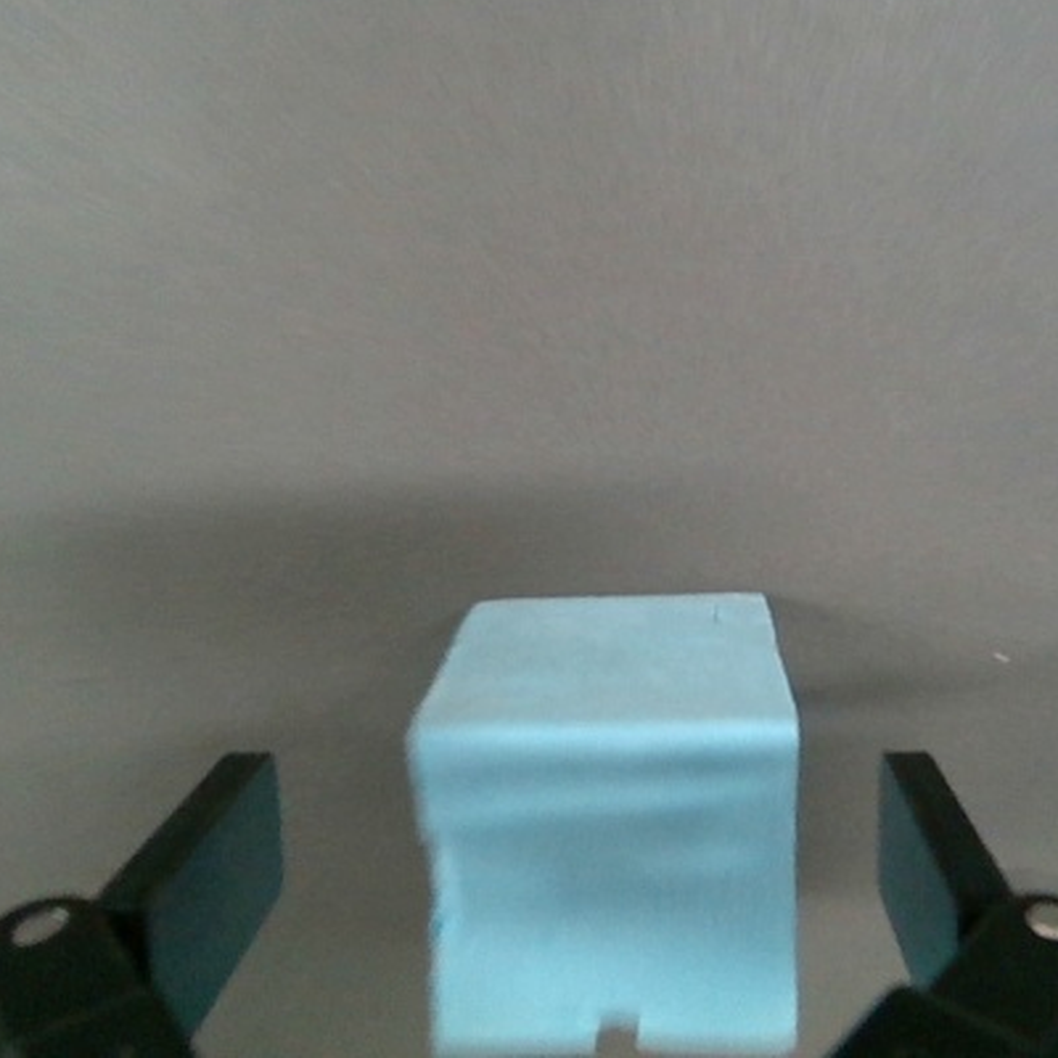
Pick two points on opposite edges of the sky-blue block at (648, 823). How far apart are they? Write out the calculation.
True size ≈ 5.9 cm
Edge pixels: (421, 823), (794, 823)
Apparent size = 794 - 421 = 373 px
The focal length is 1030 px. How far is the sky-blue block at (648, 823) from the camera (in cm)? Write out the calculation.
Distance from the camera = focal length * true size / apparent size = 1030 * 5.9 / 373 = 16.3 cm
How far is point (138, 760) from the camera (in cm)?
22.7
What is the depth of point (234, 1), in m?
0.200
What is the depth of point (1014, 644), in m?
0.221
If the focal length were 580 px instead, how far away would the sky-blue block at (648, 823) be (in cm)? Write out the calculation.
Distance from the camera = focal length * true size / apparent size = 580 * 5.9 / 373 = 9.2 cm
